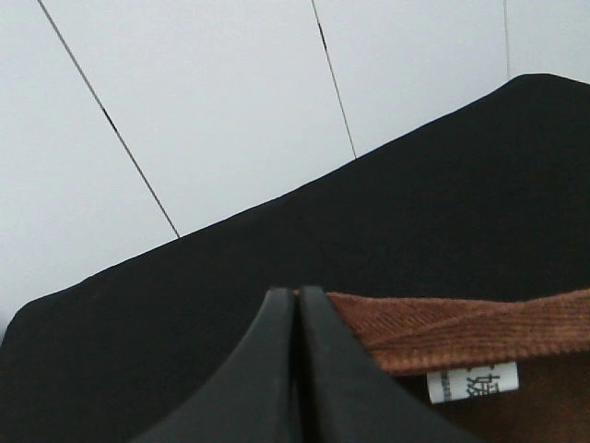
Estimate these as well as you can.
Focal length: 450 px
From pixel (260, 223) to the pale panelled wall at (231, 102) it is 0.23 m.
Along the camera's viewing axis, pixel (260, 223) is 0.86 m out.
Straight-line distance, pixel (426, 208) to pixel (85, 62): 0.58 m.
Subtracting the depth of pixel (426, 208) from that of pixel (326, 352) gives -0.66 m.
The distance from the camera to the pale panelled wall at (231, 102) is 0.80 m.
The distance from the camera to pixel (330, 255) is 0.73 m.
